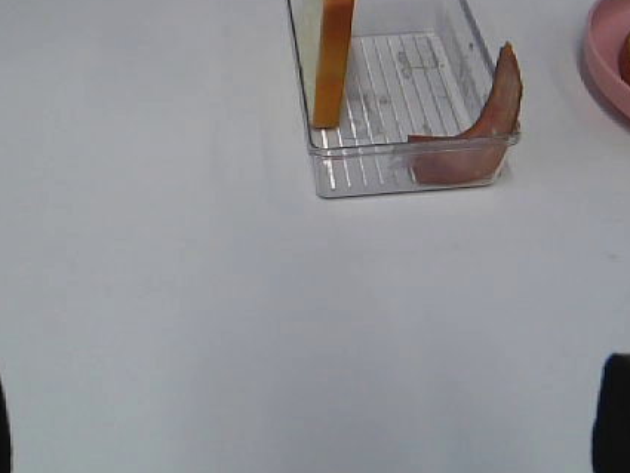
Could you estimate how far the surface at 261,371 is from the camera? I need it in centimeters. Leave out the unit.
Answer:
40.5
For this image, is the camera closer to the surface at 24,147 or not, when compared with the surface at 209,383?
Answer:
no
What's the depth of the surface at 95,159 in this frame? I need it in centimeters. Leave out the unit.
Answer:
50.5
